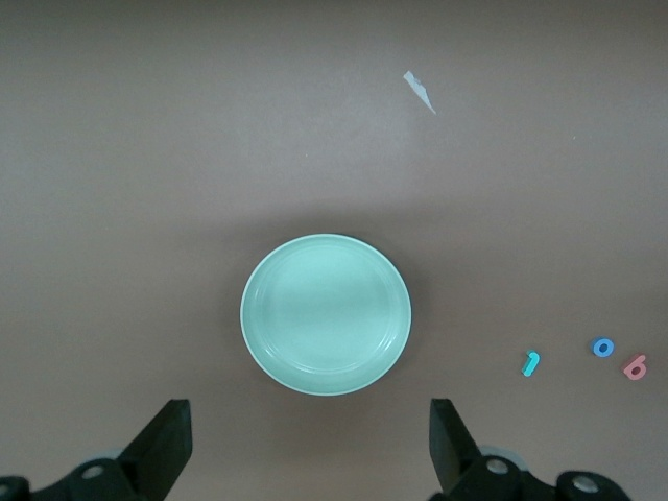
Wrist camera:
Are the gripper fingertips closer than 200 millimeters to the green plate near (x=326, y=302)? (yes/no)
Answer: No.
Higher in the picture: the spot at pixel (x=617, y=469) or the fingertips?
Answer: The fingertips.
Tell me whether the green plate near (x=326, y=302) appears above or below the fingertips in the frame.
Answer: Above.
